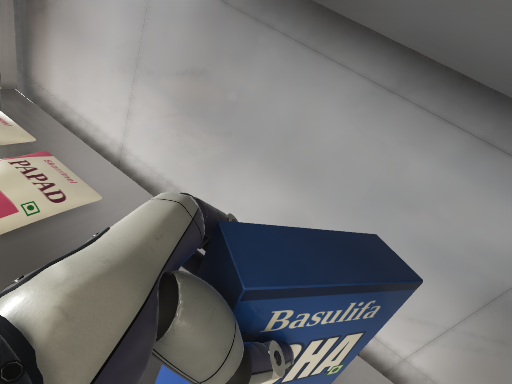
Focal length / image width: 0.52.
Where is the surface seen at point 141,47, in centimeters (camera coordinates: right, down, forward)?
(-18.2, -23.0, 43.4)

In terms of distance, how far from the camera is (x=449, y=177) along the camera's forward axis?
12.02 inches

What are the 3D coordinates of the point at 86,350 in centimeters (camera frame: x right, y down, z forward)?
(-3.8, 3.6, 6.2)

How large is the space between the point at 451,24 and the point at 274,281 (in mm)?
144

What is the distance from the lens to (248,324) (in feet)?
0.452

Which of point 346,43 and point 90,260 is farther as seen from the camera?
point 346,43

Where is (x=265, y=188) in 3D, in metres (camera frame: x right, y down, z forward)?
(0.014, -0.005, 0.417)

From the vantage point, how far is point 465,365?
0.368 meters

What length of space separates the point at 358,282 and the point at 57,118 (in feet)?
2.267

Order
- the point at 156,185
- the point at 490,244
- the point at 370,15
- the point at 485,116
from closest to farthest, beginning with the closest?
1. the point at 370,15
2. the point at 485,116
3. the point at 490,244
4. the point at 156,185

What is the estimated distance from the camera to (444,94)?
283 mm

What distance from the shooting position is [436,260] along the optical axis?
34.0 centimetres

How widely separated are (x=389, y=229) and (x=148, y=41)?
1.468 feet

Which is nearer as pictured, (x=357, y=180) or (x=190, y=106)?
(x=357, y=180)

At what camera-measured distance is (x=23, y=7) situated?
20.77 inches

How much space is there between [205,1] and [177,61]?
0.091 meters

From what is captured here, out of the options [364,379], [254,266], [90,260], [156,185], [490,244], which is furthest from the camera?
[156,185]

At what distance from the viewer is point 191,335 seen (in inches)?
3.54

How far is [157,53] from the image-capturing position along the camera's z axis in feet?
1.392

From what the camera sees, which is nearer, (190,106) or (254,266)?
(254,266)

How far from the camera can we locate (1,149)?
439 mm

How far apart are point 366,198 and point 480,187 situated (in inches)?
4.58

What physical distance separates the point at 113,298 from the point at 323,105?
1.063 ft
